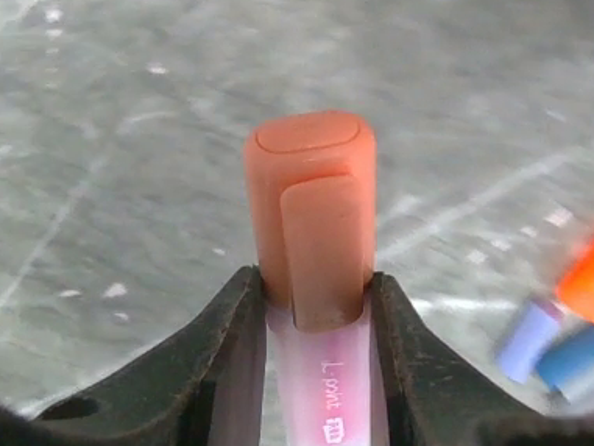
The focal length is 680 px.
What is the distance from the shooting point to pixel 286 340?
0.14m

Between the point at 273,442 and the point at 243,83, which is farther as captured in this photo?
the point at 273,442

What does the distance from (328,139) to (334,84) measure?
0.237ft

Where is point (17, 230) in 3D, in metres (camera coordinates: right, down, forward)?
(-0.076, 0.002, 0.192)

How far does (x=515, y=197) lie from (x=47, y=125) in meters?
0.14

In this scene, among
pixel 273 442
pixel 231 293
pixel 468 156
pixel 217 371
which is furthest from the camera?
pixel 273 442

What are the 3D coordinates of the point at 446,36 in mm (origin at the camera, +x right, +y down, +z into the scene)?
(41, -51, 179)

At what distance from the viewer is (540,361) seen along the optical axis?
25.3cm

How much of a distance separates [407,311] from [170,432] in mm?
57

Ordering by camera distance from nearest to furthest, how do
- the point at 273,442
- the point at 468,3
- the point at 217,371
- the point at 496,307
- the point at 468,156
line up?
the point at 217,371 < the point at 468,3 < the point at 468,156 < the point at 496,307 < the point at 273,442

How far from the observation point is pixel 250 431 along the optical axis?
11.4cm

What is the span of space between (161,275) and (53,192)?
40 mm

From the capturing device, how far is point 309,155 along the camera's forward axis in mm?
112

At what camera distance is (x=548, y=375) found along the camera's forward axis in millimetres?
250

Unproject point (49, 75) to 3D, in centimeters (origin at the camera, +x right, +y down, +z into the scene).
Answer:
(-6.0, -3.6, 16.9)

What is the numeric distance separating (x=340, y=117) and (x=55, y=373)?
0.15 meters

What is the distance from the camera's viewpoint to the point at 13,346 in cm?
21.4

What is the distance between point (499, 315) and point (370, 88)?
0.11 meters

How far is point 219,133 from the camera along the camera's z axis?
0.18 m

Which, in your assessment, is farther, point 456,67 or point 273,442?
point 273,442

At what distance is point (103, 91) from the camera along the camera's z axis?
174 mm

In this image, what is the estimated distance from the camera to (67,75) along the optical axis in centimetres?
17.0

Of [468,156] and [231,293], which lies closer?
[231,293]
